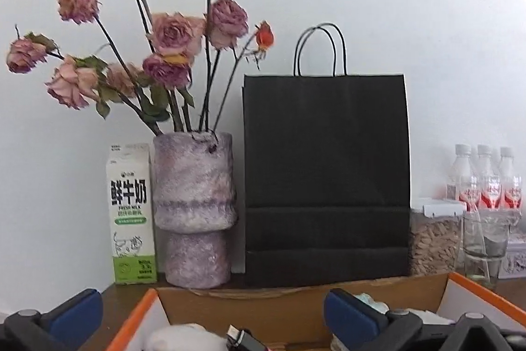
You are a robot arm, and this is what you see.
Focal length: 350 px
1. Look at the black paper bag located at [327, 143]: is the milk carton located at [128, 166] to its left or its right in the photo?
1) right 2) left
2)
2. In the robot's view, is the milk carton located at [128, 166] narrower than 0.1m?
1) Yes 2) No
1)
